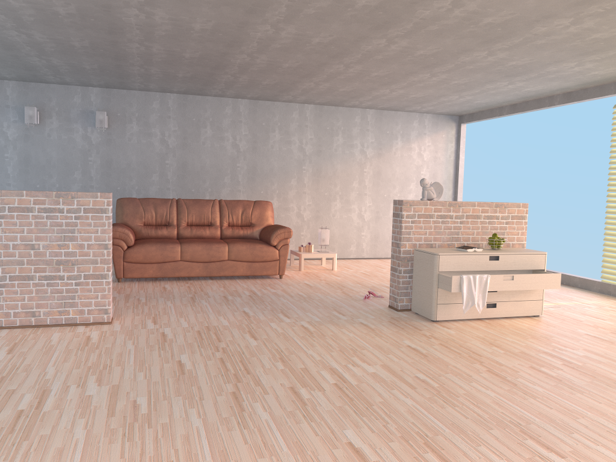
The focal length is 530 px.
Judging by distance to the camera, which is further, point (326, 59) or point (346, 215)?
point (346, 215)

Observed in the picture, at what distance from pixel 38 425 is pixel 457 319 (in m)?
3.49

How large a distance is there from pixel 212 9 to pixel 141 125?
4.01m

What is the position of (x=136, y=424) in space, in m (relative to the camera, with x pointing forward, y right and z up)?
(2.52, -0.81, -0.91)

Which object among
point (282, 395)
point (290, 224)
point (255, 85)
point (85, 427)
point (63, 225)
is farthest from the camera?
point (290, 224)

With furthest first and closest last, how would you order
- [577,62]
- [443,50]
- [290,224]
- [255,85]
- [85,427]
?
[290,224] → [255,85] → [577,62] → [443,50] → [85,427]

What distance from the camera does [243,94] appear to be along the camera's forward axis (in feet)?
25.3

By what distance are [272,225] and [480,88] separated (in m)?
3.20

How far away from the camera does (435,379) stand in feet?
10.7

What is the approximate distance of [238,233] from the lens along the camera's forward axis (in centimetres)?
706

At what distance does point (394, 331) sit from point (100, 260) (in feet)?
7.96

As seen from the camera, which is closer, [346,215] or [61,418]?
[61,418]

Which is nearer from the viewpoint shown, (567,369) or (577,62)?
(567,369)

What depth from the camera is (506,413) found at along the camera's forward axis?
2.77 meters

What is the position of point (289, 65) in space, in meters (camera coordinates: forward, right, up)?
(5.79, -0.21, 1.80)

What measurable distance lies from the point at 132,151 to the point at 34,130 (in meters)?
1.29

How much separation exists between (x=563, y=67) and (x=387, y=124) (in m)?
3.55

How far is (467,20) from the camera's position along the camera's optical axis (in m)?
4.14

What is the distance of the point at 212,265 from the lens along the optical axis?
6.42m

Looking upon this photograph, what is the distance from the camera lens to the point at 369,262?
8.50 metres

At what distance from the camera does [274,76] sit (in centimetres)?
637

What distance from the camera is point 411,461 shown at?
225 centimetres

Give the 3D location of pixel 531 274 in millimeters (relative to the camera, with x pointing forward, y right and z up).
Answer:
(4678, 1960, -377)
